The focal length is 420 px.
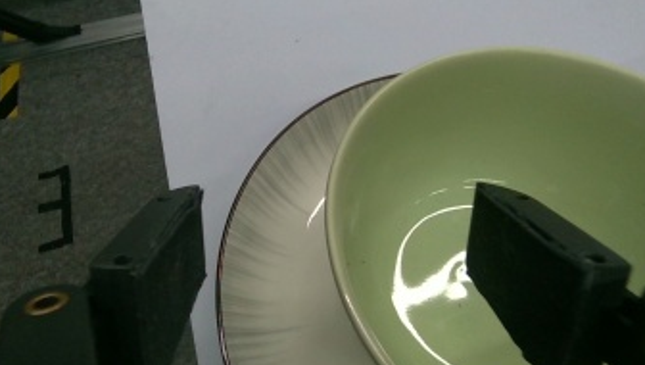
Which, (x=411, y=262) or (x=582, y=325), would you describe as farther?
(x=411, y=262)

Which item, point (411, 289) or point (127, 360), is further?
point (411, 289)

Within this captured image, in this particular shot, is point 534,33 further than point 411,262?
Yes

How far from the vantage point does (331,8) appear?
0.251 metres

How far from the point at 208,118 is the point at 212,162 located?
0.027 meters

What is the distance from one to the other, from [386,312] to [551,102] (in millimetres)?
91

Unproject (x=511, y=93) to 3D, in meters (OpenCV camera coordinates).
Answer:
(0.063, -0.030, 0.143)

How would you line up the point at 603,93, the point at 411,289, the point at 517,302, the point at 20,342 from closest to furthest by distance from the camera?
the point at 20,342 → the point at 517,302 → the point at 603,93 → the point at 411,289

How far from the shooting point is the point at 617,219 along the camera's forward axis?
0.493ft

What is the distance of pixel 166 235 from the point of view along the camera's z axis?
7.7cm

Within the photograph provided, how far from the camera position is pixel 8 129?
0.928 meters

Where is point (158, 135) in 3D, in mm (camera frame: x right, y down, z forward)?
(-375, -107, 928)

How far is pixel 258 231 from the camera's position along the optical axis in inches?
6.25

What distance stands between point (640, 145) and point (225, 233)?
0.456 ft

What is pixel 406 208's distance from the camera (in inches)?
6.46

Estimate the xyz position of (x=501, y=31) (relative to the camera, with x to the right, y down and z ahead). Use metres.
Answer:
(0.102, -0.086, 0.246)

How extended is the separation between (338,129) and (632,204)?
0.355 feet

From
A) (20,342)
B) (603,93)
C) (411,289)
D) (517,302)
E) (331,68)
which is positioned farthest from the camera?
(331,68)

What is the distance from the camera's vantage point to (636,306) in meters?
0.069

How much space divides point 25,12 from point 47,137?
476mm

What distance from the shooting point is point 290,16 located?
247 millimetres

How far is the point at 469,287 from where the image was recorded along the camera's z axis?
16.2cm
